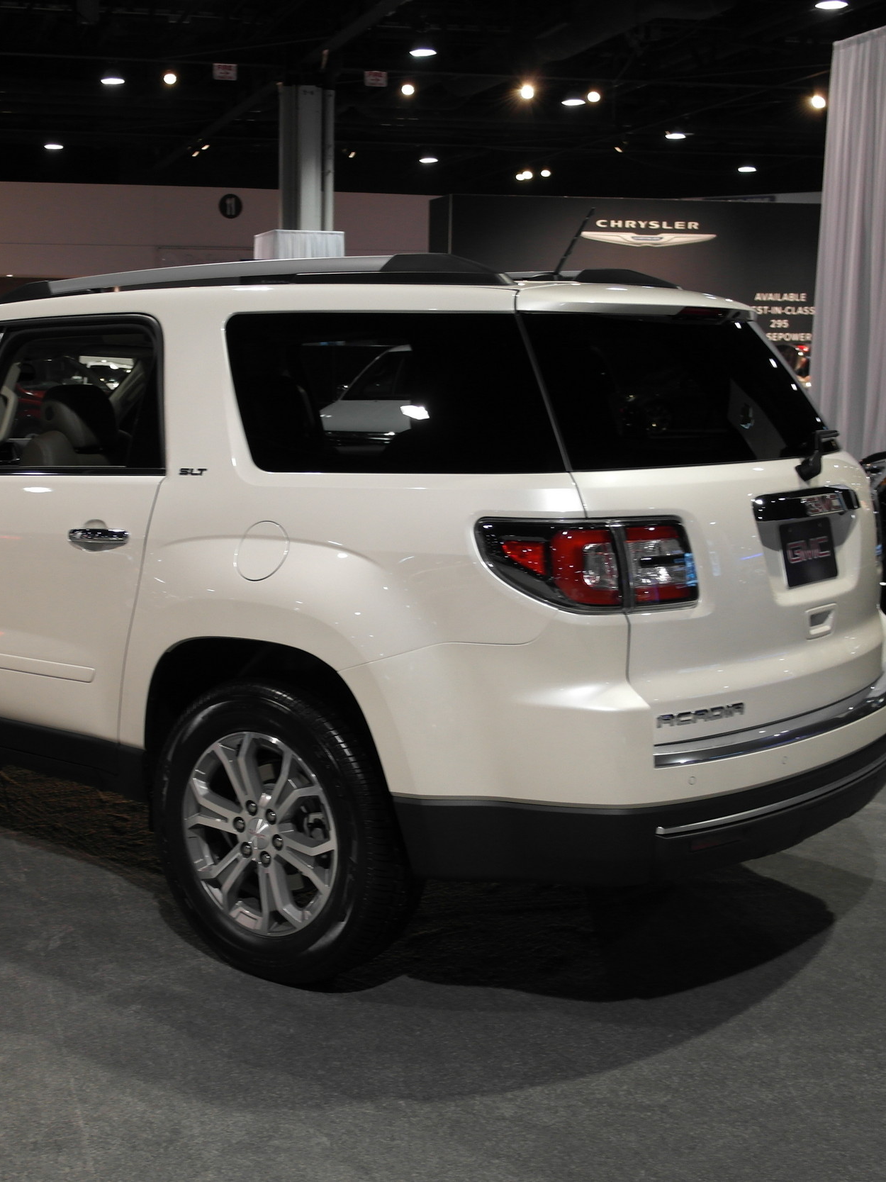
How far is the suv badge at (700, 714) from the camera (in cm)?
330.1
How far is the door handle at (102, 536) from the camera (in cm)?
407.3
